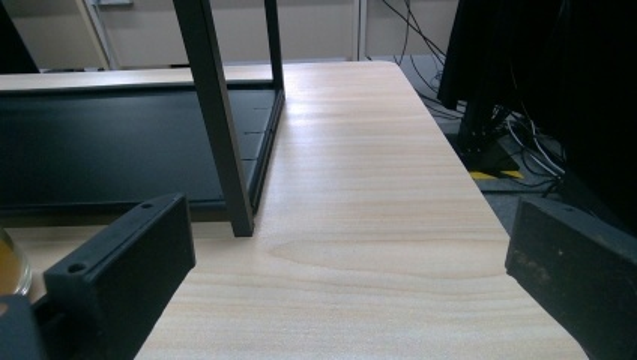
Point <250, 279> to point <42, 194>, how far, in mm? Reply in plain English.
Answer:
A string stretched from point <250, 279> to point <42, 194> would measure 122mm.
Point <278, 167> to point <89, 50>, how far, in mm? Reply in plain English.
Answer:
A string stretched from point <278, 167> to point <89, 50> would measure 1407mm.
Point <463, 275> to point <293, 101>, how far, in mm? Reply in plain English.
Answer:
A string stretched from point <463, 275> to point <293, 101> would measure 192mm.
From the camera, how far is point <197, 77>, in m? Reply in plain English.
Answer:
Along the camera's viewing axis, point <197, 77> is 0.099m out.
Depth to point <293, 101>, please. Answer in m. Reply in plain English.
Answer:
Along the camera's viewing axis, point <293, 101> is 0.268m out.
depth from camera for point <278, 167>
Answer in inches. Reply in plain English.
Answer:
The range from the camera to point <278, 167> is 7.4in.
